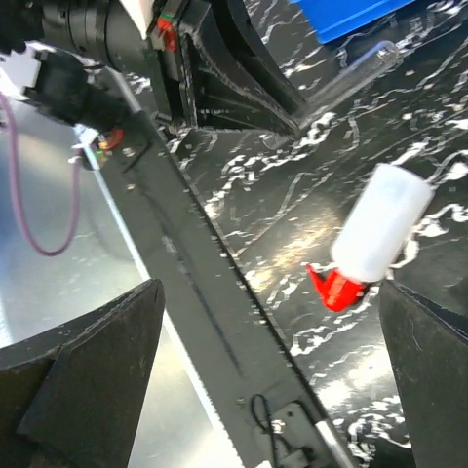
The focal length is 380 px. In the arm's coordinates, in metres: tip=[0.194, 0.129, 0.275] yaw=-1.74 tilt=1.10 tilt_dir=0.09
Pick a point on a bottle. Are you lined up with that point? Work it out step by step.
Bottle: pixel (395, 197)
Where the gripper would land if lowered vertically: (396, 296)
Offset right in the picture ≈ 0.014 m
Offset up in the picture ≈ 0.088 m
Picture right, in the arm's axes = (cos(yaw), sin(yaw)) = (cos(-1.74), sin(-1.74)) = (-0.168, -0.986)
Picture up, in the arm's axes = (-sin(yaw), cos(yaw)) = (0.986, -0.168)
Move = offset right × picture right + offset up × picture up = 0.014 × (-0.168, -0.986) + 0.088 × (0.986, -0.168) = (0.084, -0.029) m
New position = tip + move = (0.194, 0.129) + (0.084, -0.029) = (0.278, 0.100) m
Distance to move = √(0.084² + (-0.029)²) = 0.089 m
Lined up (within 0.02 m)? 0.089 ≥ 0.02, so no
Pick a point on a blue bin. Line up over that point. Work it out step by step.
Blue bin: pixel (334, 19)
Where the gripper would land if lowered vertically: (396, 296)
Offset right in the picture ≈ -0.040 m
Offset up in the picture ≈ 0.303 m
Picture right, in the arm's axes = (cos(yaw), sin(yaw)) = (cos(-1.74), sin(-1.74)) = (-0.168, -0.986)
Picture up, in the arm's axes = (-sin(yaw), cos(yaw)) = (0.986, -0.168)
Move = offset right × picture right + offset up × picture up = -0.040 × (-0.168, -0.986) + 0.303 × (0.986, -0.168) = (0.305, -0.011) m
New position = tip + move = (0.194, 0.129) + (0.305, -0.011) = (0.499, 0.118) m
Distance to move = √(0.305² + (-0.011)²) = 0.305 m
Lined up to begin with (within 0.02 m)? 0.305 ≥ 0.02, so no
